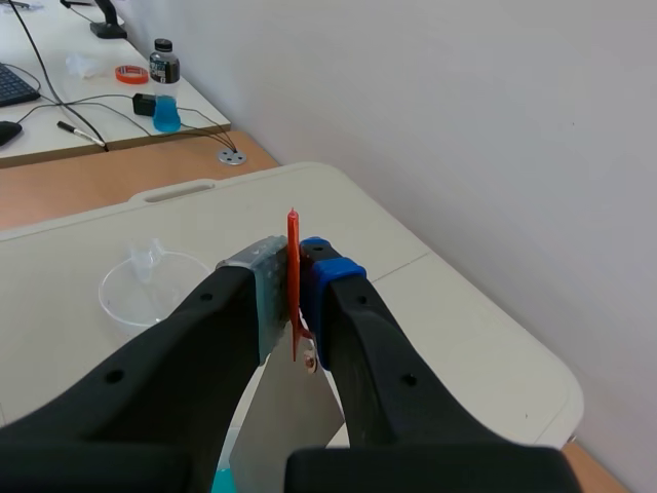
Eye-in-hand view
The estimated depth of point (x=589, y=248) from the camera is 0.57 m.
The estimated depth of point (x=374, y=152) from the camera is 0.82 m.
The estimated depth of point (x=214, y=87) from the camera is 1.21 m.
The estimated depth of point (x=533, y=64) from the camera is 0.54 m.
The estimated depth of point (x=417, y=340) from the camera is 0.48 m.
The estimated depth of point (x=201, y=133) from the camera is 1.10 m.
